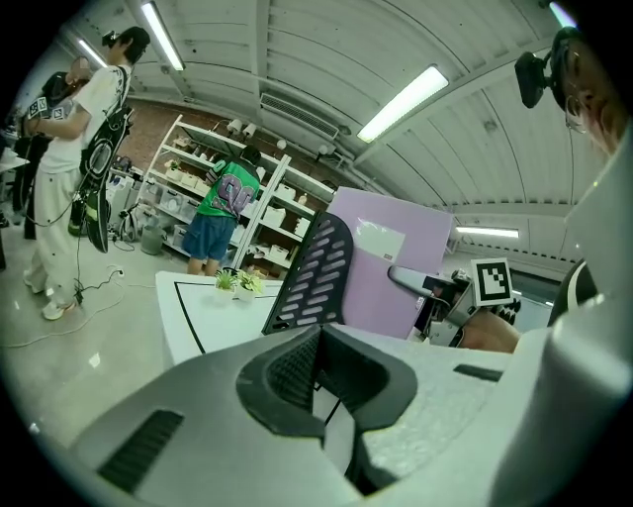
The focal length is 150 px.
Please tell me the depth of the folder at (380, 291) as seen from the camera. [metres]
Roughly 0.25m.
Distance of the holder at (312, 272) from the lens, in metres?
0.30m, roughly.
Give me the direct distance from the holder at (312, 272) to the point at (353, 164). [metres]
approx 3.01m
